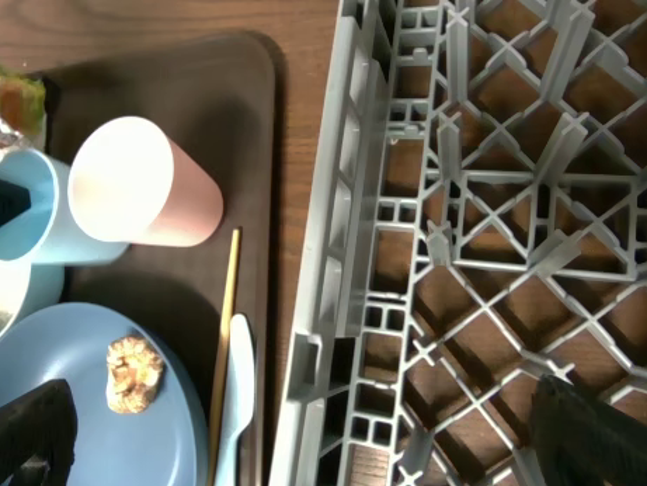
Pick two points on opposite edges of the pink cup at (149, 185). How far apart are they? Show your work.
Real span ~ 7.2 cm
Opposite edges: (97, 237), (183, 152)
Apparent span = sqrt((183 - 97)**2 + (237 - 152)**2) = 121 px
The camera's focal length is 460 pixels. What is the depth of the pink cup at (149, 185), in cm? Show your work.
Depth = focal length * real span / apparent span = 460 * 7.2 / 121 = 27.4 cm
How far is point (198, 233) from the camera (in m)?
0.323
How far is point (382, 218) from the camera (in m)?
0.302
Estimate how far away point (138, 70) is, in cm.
39.5
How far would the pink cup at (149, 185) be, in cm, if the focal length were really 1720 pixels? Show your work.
Depth = focal length * real span / apparent span = 1720 * 7.2 / 121 = 102.3 cm
